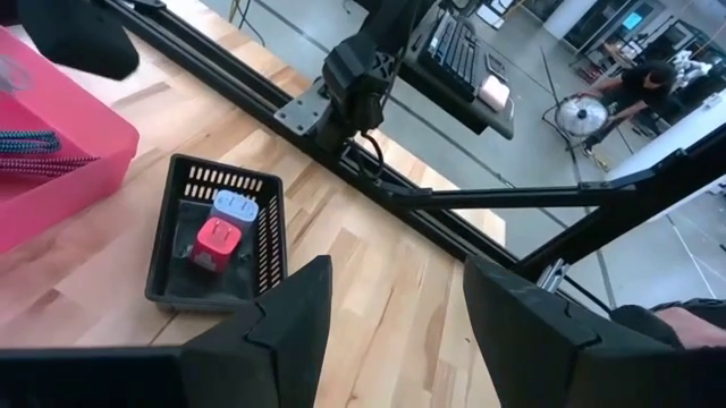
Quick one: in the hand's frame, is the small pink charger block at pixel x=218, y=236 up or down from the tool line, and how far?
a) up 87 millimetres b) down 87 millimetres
b
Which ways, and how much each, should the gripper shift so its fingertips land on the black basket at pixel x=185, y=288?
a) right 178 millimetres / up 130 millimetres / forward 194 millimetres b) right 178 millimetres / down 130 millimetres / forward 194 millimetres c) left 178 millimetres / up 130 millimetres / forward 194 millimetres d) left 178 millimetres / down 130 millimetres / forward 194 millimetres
d
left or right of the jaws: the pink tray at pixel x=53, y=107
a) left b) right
a
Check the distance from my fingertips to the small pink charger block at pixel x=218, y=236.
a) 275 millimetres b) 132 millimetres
a
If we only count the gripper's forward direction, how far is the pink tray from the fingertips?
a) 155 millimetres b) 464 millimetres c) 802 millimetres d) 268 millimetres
d
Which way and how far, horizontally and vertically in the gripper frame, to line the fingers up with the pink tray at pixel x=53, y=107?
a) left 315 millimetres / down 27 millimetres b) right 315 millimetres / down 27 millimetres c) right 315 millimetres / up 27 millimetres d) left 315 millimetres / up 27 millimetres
d
